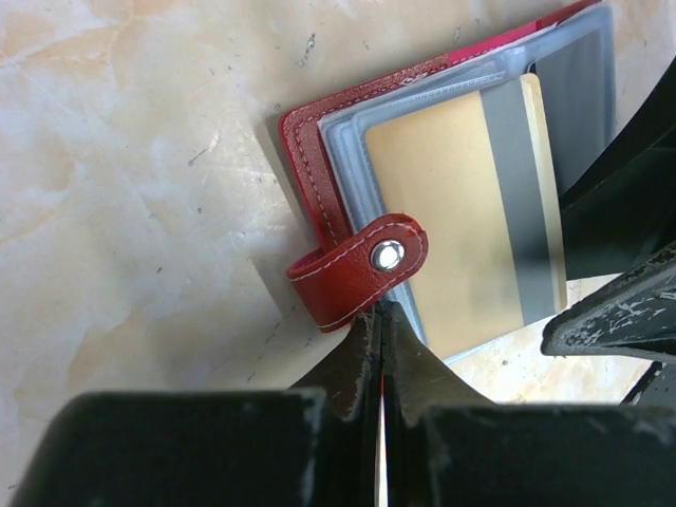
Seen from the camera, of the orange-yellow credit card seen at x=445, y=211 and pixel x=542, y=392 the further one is pixel x=542, y=392.
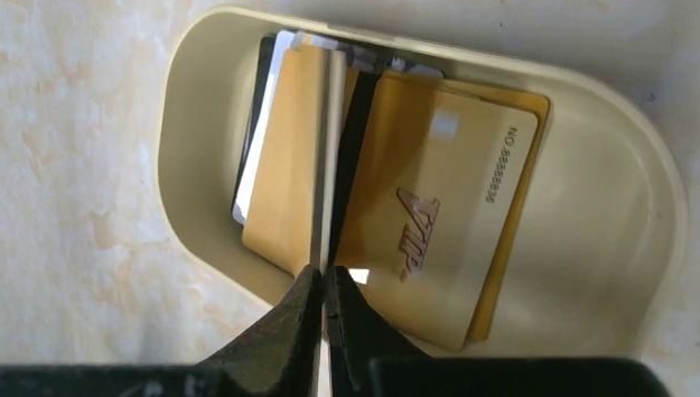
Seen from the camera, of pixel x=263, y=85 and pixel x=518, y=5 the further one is pixel x=263, y=85.
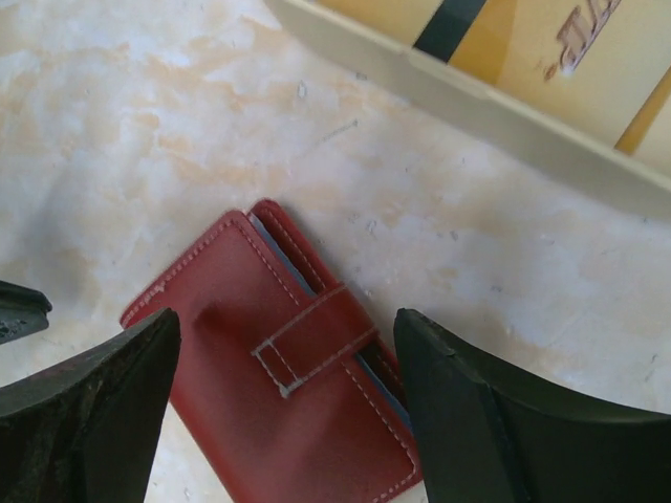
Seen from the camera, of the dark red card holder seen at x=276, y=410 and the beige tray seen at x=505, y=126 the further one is the dark red card holder.
